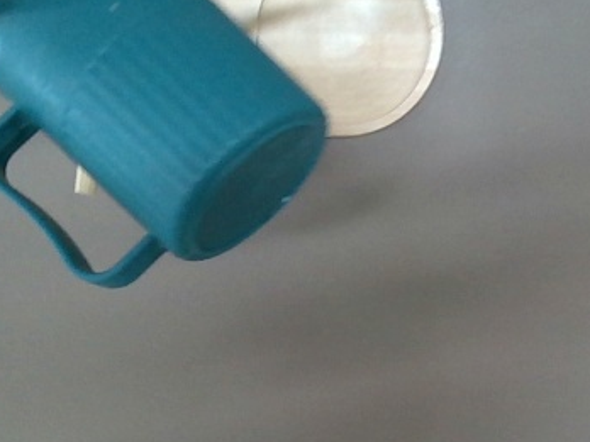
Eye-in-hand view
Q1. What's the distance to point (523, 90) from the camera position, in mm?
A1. about 464 millimeters

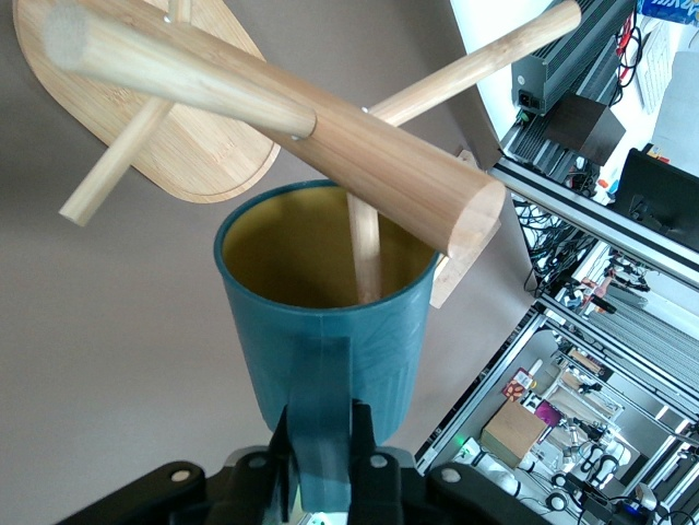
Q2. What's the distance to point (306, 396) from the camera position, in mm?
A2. about 125 millimeters

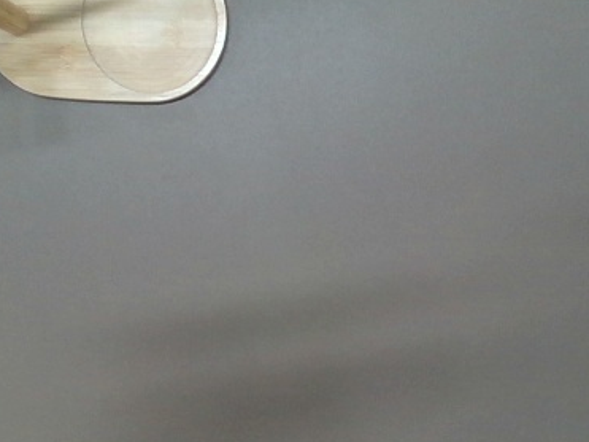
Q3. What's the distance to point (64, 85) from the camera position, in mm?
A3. about 561 millimeters

